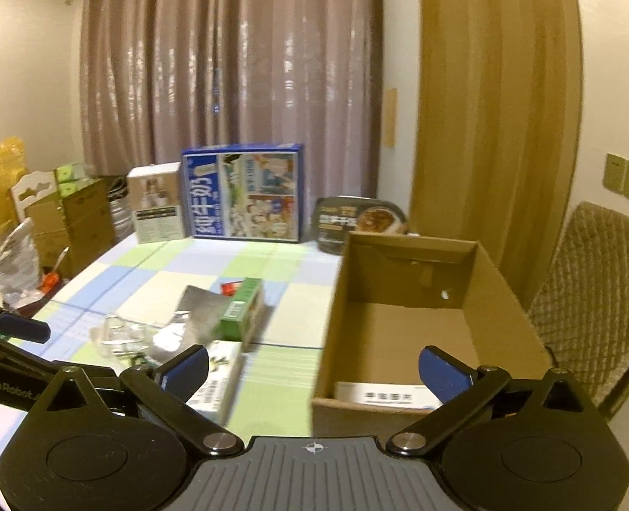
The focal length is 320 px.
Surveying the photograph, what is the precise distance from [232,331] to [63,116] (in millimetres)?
2125

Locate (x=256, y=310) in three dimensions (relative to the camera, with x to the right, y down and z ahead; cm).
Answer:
(-8.8, 8.3, 48.1)

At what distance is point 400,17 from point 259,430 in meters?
1.201

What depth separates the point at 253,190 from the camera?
720 mm

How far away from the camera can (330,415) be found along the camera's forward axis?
211 mm

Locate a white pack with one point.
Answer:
(384, 397)

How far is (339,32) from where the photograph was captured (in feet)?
4.248

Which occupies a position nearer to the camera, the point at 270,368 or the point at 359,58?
the point at 270,368

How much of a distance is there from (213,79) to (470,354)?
5.282 ft

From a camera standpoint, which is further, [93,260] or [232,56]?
[232,56]

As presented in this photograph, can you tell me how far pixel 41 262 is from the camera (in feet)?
3.429

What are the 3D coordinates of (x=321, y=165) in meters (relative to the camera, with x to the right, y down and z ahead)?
(0.034, -0.457, 1.602)

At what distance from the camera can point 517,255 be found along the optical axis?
83.2cm

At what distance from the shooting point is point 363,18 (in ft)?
4.070

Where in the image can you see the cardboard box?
[332,318]

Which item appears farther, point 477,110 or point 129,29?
point 129,29

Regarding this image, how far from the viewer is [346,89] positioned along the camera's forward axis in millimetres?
1402

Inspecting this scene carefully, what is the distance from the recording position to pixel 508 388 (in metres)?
0.074

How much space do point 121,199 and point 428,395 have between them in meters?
1.686
